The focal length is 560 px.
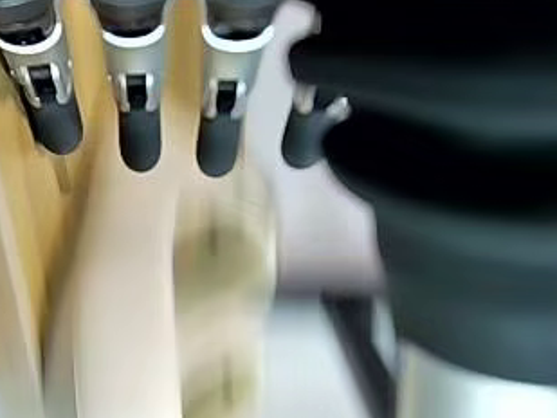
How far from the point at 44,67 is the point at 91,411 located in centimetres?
8.4

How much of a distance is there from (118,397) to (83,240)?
42mm

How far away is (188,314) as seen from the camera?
23.1cm

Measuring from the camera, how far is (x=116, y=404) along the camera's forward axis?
5.38 inches

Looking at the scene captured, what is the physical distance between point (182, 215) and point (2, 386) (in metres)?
0.109

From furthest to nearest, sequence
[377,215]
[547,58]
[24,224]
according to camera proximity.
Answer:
[24,224]
[377,215]
[547,58]

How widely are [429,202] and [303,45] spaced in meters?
0.024

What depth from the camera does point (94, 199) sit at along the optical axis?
0.512ft

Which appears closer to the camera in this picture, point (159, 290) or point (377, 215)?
point (377, 215)

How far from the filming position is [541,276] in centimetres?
6.9

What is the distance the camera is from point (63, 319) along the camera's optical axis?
0.429 ft

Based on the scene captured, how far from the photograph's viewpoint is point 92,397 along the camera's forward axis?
13.4 cm

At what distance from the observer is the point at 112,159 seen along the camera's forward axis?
0.170 metres

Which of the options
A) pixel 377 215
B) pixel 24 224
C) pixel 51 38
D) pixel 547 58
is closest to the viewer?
pixel 547 58

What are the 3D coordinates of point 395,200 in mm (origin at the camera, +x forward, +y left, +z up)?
(71, -14, 1)

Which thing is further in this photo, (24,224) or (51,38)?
(24,224)

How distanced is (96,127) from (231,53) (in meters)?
0.086

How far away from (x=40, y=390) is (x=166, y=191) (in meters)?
0.071

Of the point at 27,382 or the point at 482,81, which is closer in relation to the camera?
the point at 482,81

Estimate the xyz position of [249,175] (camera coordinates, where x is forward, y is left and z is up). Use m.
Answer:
(0.251, 0.013, 0.014)

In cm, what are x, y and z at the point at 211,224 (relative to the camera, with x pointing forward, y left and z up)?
(23.5, 2.9, -0.7)

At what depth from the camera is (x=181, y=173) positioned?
0.684 ft

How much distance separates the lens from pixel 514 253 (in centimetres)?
6.7
